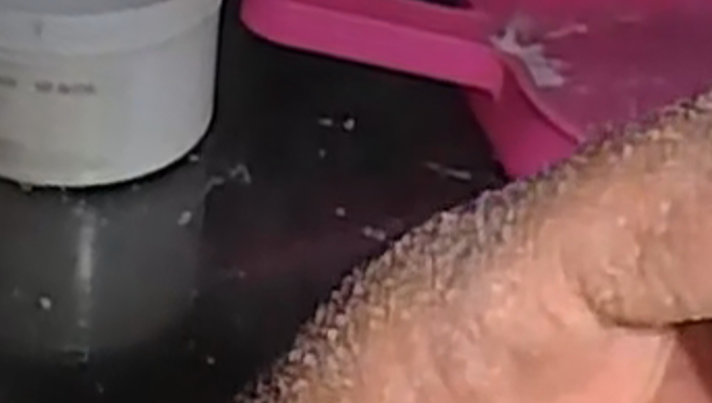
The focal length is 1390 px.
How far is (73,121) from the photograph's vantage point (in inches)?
15.63

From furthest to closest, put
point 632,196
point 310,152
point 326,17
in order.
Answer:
point 310,152, point 326,17, point 632,196

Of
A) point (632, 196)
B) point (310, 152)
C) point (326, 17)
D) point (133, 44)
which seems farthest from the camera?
point (310, 152)

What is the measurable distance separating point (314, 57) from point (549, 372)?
0.977 feet

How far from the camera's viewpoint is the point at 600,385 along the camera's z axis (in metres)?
0.14

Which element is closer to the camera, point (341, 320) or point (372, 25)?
point (341, 320)

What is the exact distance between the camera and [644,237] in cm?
13.1

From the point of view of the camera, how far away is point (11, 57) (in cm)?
38.5

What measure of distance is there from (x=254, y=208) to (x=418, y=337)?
13.74 inches

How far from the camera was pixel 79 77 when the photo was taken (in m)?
0.39

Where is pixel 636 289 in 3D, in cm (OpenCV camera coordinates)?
(2.6, 0.8, 13.3)

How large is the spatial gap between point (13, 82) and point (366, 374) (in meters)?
0.27

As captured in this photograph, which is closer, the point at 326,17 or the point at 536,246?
the point at 536,246

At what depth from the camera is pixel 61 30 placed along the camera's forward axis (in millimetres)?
377

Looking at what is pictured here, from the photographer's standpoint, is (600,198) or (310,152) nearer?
(600,198)

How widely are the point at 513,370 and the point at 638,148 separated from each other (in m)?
0.03

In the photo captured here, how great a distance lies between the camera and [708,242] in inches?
5.04

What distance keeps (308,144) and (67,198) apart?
0.09 metres

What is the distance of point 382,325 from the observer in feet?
0.47

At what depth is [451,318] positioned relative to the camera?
141mm

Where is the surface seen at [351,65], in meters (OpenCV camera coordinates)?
(-0.001, -0.042, 0.432)

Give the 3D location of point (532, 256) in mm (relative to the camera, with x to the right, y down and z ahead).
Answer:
(17, 5, 137)

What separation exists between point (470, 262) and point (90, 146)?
27.8 centimetres
